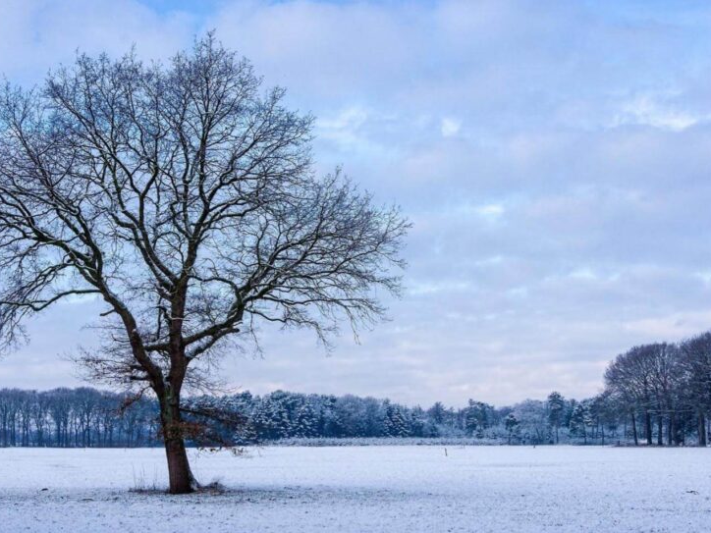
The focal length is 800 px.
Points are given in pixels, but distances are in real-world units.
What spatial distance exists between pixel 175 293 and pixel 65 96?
6699mm

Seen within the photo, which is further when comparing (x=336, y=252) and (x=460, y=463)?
(x=460, y=463)

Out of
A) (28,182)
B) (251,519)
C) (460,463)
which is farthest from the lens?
(460,463)

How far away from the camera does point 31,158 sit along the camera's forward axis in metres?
22.2

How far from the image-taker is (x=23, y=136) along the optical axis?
22577 millimetres

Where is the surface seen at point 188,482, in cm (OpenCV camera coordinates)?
(-526, 677, 2484)

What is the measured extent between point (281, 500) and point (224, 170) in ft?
33.0

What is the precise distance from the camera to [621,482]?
1336 inches

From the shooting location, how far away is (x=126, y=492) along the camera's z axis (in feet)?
85.7

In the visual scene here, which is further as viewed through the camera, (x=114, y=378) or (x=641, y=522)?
(x=114, y=378)

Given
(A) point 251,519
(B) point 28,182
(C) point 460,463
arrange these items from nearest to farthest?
(A) point 251,519
(B) point 28,182
(C) point 460,463

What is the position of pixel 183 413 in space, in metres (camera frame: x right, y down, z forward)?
(-5.59, 4.77, 25.64)

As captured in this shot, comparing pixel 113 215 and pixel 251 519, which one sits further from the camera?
pixel 113 215

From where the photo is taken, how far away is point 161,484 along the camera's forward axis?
30814mm

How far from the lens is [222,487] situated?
26294 millimetres

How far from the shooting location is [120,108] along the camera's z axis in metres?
23.6

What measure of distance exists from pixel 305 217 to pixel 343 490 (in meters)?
10.2

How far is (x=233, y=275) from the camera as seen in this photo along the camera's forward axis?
81.1 feet

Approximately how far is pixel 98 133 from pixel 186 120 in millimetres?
2597

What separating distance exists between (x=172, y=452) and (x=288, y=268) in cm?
678

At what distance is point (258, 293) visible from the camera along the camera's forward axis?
24.6 meters

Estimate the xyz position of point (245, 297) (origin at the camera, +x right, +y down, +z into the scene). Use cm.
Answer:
(-340, 96, 2436)

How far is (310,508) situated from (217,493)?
5.11 meters
